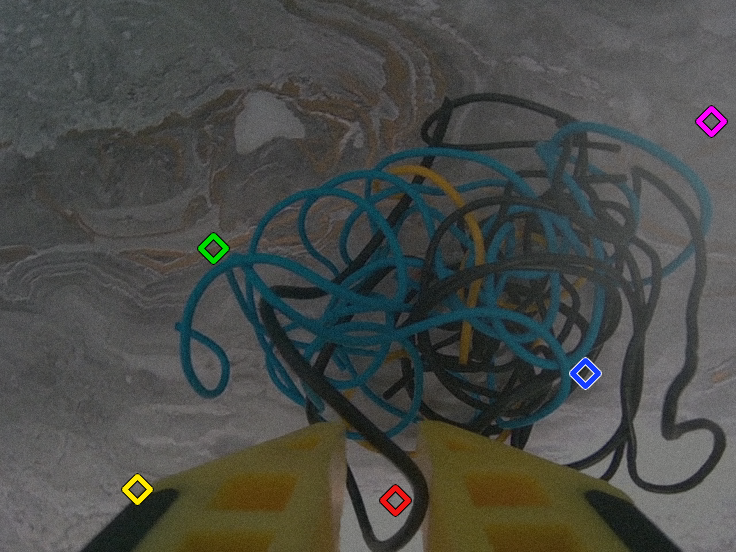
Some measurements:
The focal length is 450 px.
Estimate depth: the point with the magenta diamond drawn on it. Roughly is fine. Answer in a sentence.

The point with the magenta diamond drawn on it lies at roughly 12 centimetres from the camera.

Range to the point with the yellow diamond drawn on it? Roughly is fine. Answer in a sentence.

From the viewpoint of this photo, the point with the yellow diamond drawn on it is 14 centimetres away.

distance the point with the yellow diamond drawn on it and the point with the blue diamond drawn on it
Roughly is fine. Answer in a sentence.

The point with the yellow diamond drawn on it and the point with the blue diamond drawn on it are 14 centimetres apart.

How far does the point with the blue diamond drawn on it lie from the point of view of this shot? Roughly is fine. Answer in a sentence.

In this image, the depth of the point with the blue diamond drawn on it is roughly 12 centimetres.

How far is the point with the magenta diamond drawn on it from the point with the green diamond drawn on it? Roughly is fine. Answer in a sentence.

The point with the magenta diamond drawn on it and the point with the green diamond drawn on it are 14 centimetres apart.

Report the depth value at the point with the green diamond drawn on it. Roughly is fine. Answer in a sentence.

The point with the green diamond drawn on it has a depth from the camera of 14 centimetres.

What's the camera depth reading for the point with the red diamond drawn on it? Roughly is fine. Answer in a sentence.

From the look of it, the point with the red diamond drawn on it is 13 centimetres from the camera.

